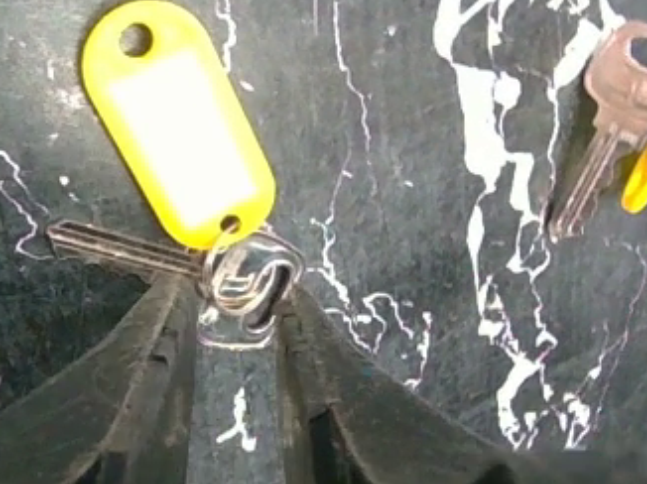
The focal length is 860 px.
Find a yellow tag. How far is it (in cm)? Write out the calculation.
Location: (157, 86)
Opposite edges: (118, 6), (234, 237)
Size in the image = sqrt((234 - 118)**2 + (237 - 6)**2) = 258 px
Actual size ~ 4.7 cm
Depth = focal length * actual size / size in the image = 860 * 4.7 / 258 = 15.7 cm
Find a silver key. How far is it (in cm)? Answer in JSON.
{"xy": [642, 98], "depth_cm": 19.2}
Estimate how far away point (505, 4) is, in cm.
18.1
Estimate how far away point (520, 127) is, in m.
0.194
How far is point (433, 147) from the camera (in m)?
0.183
